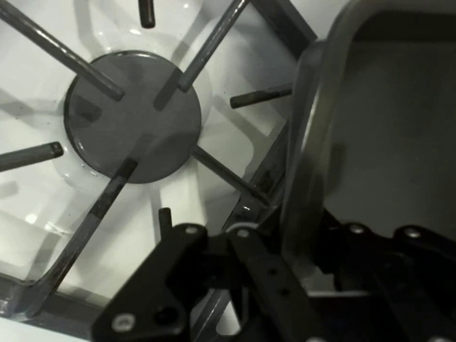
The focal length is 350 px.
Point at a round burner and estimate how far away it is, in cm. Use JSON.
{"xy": [133, 118], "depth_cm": 21.0}
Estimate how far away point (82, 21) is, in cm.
21.2
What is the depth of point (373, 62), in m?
0.175
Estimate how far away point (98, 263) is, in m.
0.240
